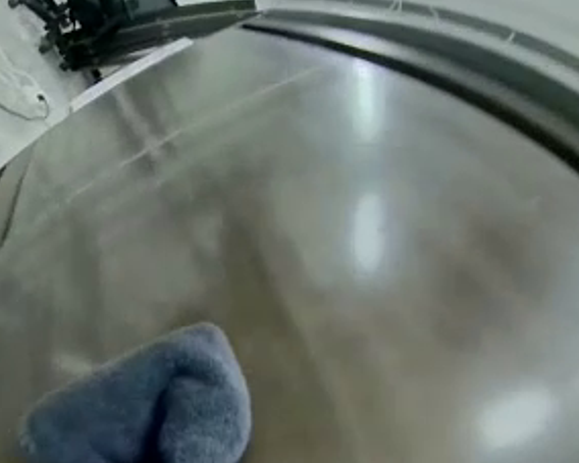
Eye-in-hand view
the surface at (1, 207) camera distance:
334 mm.
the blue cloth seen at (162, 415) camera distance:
83 mm.
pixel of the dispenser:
Not visible.
